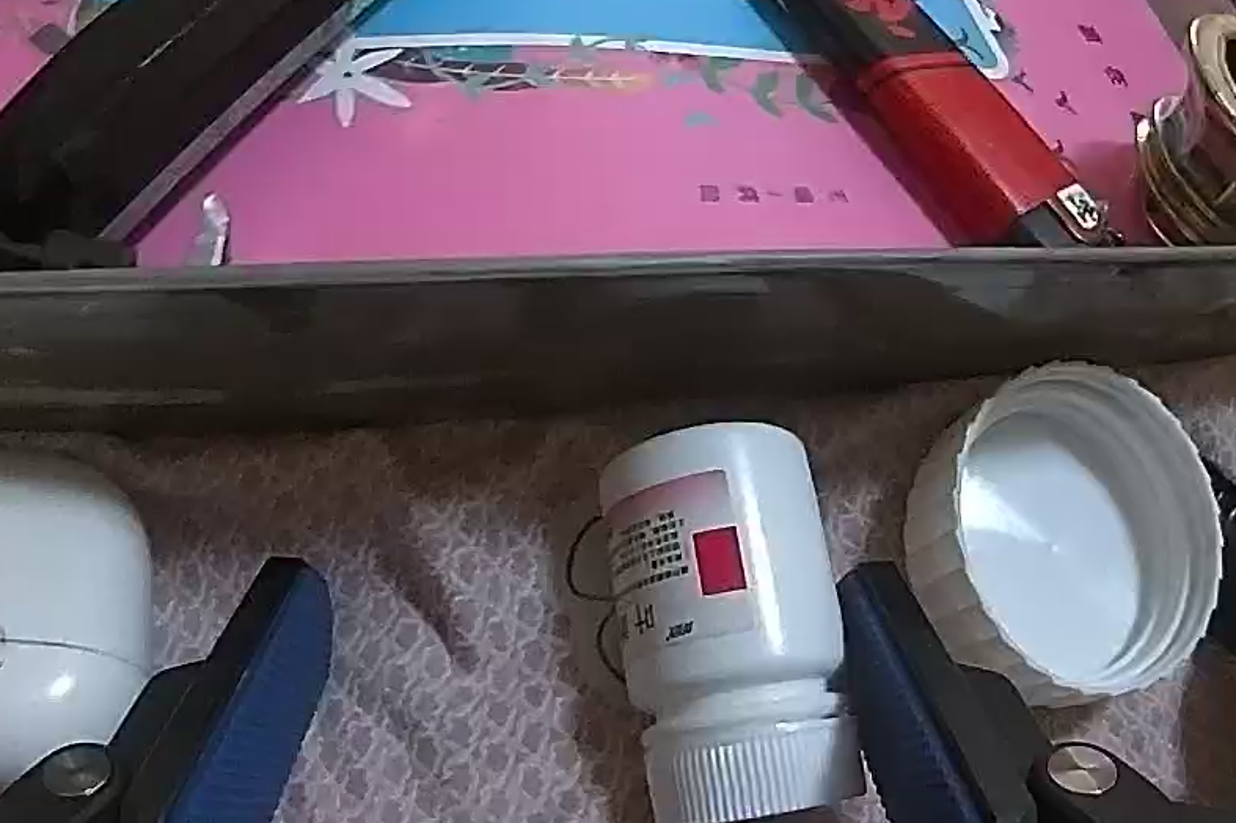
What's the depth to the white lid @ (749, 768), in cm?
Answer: About 9.7 centimeters from the camera.
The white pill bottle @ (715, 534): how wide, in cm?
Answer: My estimate is 2.5 centimeters.
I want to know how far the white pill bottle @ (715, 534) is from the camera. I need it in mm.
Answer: The camera is 107 millimeters from the white pill bottle @ (715, 534).
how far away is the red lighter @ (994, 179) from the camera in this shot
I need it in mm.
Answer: Approximately 140 millimeters.
